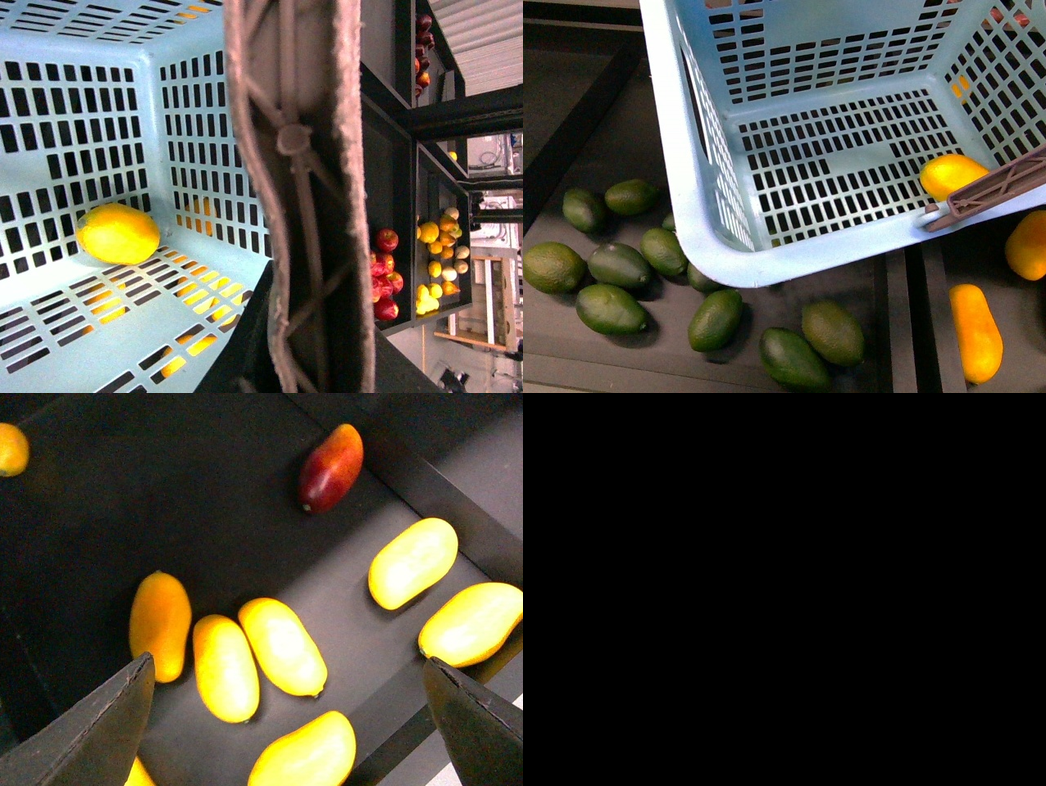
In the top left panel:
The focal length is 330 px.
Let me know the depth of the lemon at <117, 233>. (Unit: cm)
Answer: In camera coordinates, the lemon at <117, 233> has a depth of 28.6 centimeters.
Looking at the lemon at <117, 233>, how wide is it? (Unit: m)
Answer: The lemon at <117, 233> measures 0.072 meters across.
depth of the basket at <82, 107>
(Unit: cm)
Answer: From the viewpoint of this photo, the basket at <82, 107> is 28.4 centimeters away.
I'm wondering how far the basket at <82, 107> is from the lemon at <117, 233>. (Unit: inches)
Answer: The lemon at <117, 233> and the basket at <82, 107> sit about 4.5 inches from each other.
